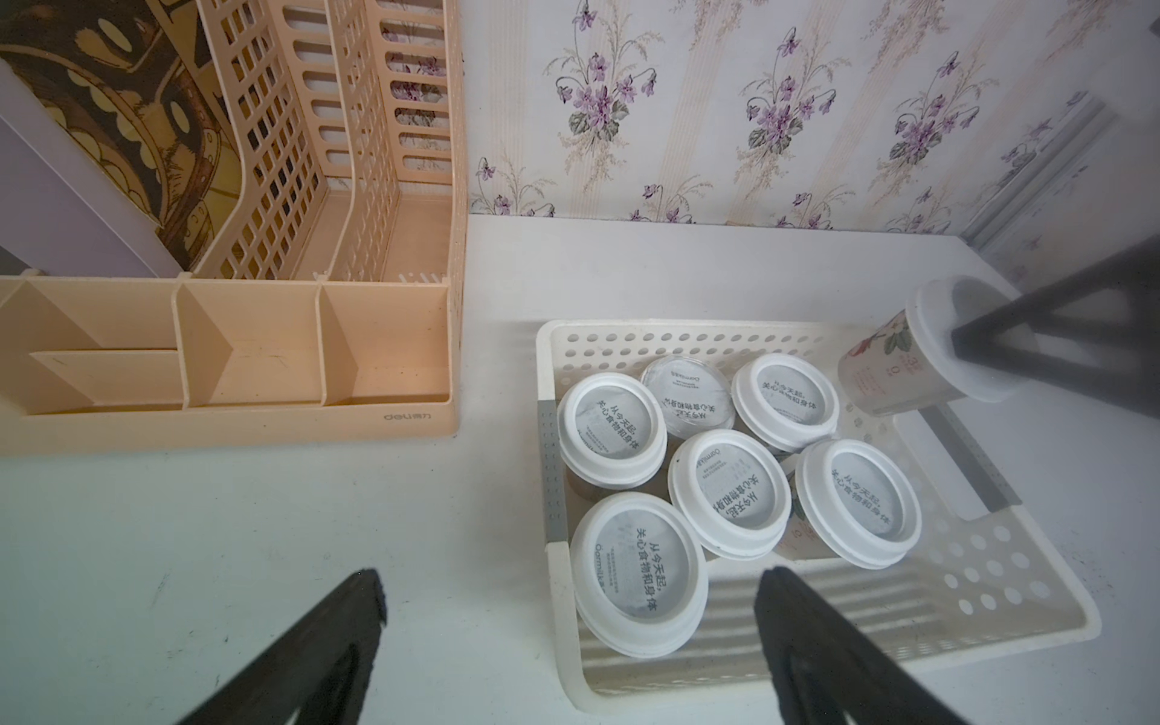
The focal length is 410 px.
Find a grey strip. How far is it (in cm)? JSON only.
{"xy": [550, 441], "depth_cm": 23.2}
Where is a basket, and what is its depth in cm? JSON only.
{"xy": [985, 595], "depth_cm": 26.1}
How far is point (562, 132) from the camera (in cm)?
48.2
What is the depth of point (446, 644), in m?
0.239
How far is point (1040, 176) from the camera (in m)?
0.596
